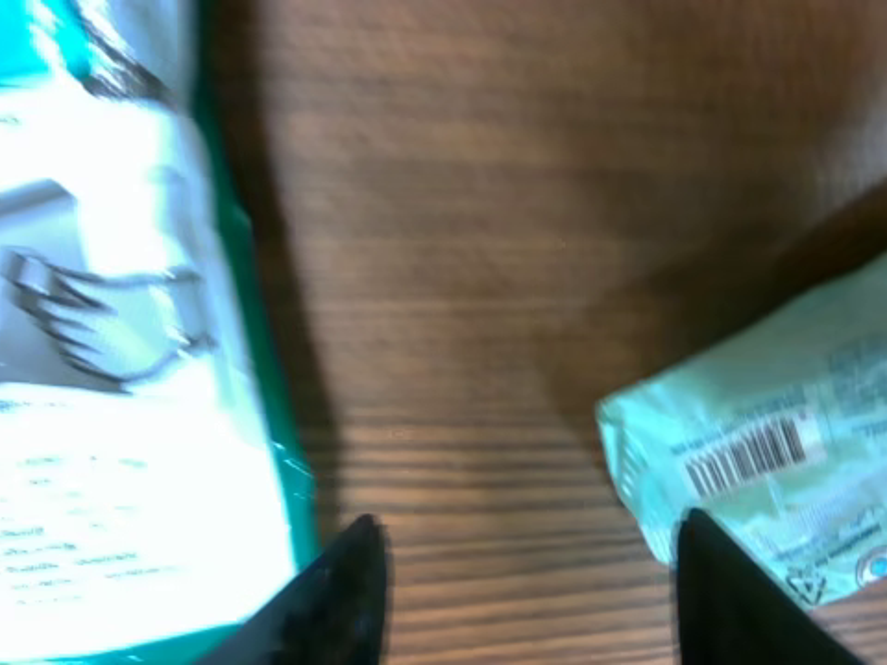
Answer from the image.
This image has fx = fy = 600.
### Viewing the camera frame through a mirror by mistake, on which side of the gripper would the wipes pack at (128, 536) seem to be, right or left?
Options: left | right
right

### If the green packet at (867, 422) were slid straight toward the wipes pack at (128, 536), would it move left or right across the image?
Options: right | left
left

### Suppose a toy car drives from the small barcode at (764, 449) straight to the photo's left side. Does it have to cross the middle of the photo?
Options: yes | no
yes

